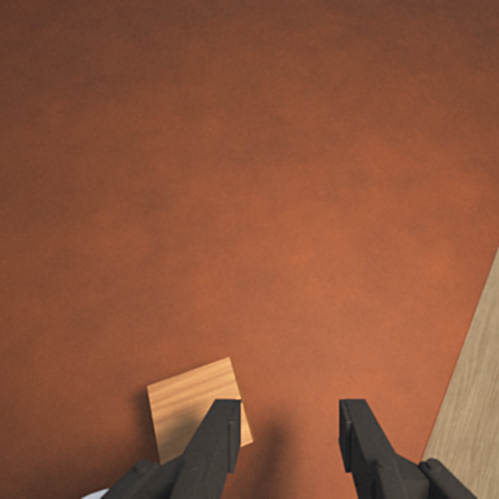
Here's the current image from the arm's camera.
### What's the forward offset of the block at x=191, y=403 from the fingertips along the tool axis? No need to be exact. Use a full sentence.
Ignoring sideways offset, the block at x=191, y=403 is ahead of the fingertips along the gripper's pointing direction by 5 centimeters.

### What's the forward offset of point x=40, y=266 from the fingertips along the tool axis? No need to be exact. Use a full sentence.
Ignoring sideways offset, point x=40, y=266 is ahead of the fingertips along the gripper's pointing direction by 14 centimeters.

### What's the forward offset of point x=474, y=276 from the fingertips along the tool axis? No need to be exact. Use a full sentence.
Ignoring sideways offset, point x=474, y=276 is ahead of the fingertips along the gripper's pointing direction by 16 centimeters.

### What's the forward offset of point x=338, y=129 from the fingertips along the tool axis? No need to be exact. Use a full sentence.
Ignoring sideways offset, point x=338, y=129 is ahead of the fingertips along the gripper's pointing direction by 23 centimeters.

### lateral delta fingertips to the block at x=191, y=403
No need to be exact. Use a full sentence.
Laterally, the block at x=191, y=403 lies away from the gripper tips by 6 centimeters to the left.

